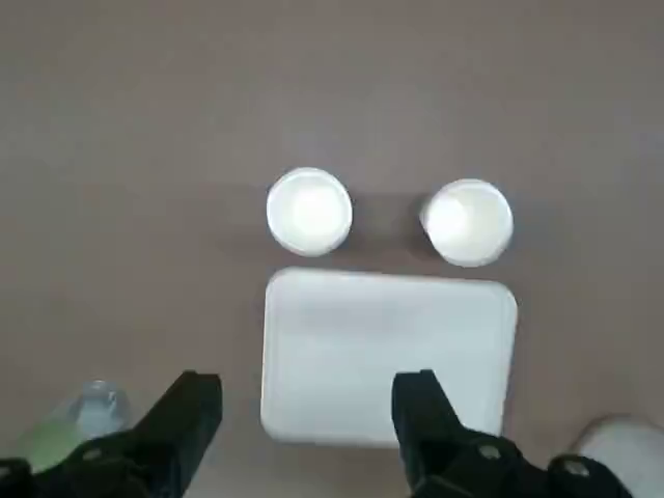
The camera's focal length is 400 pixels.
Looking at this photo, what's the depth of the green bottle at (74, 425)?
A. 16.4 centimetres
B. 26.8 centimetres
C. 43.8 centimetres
C.
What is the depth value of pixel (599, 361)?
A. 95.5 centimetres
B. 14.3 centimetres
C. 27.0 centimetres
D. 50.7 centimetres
D.
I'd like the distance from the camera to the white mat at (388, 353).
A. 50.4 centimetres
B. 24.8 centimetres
A.
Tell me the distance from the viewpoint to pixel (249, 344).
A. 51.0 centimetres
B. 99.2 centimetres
A.
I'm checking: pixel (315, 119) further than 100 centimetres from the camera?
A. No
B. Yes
A.
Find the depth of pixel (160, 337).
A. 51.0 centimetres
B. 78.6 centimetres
A.
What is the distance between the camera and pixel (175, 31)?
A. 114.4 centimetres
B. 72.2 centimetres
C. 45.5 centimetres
C.
